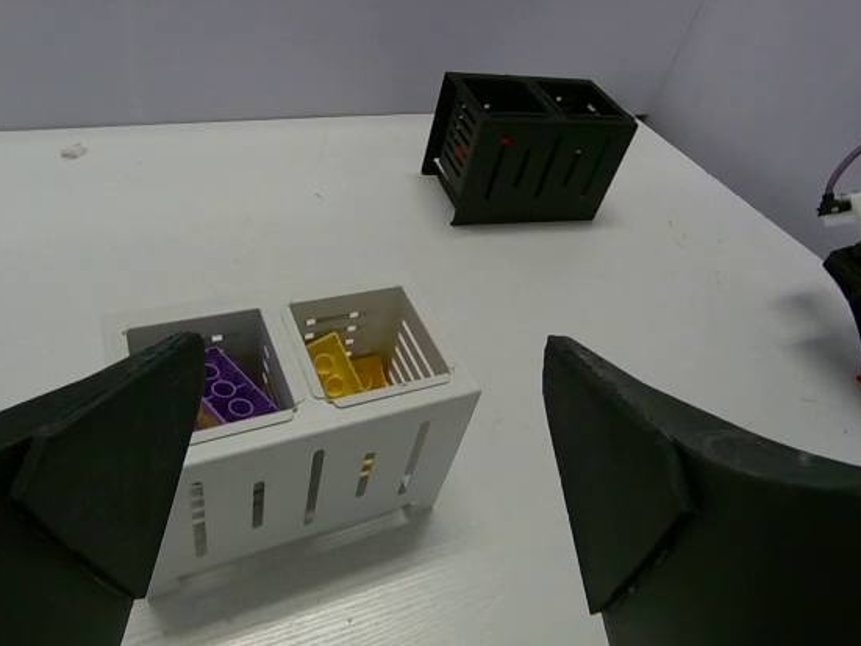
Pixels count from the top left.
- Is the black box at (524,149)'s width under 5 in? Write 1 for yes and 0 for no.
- 0
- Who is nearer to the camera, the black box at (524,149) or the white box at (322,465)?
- Of the black box at (524,149) and the white box at (322,465), nearest the camera position is the white box.
